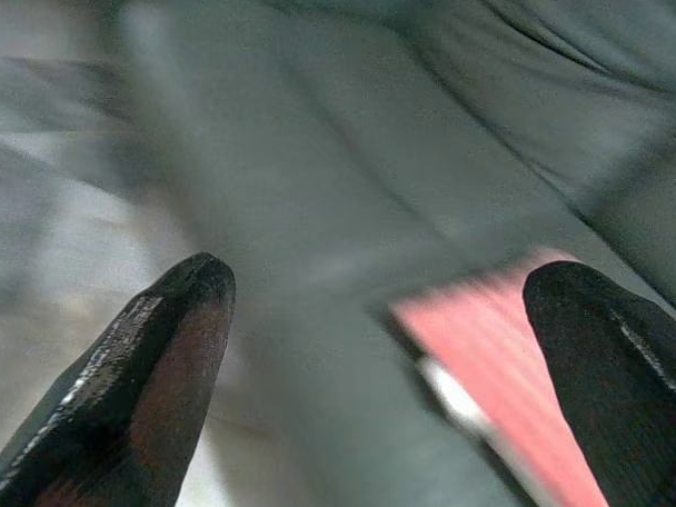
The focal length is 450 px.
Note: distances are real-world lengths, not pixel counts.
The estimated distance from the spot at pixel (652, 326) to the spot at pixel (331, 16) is 896 mm.
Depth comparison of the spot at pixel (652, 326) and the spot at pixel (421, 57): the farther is the spot at pixel (421, 57).
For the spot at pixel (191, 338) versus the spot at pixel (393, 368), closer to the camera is the spot at pixel (191, 338).
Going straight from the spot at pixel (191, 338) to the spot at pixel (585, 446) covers 72 mm.
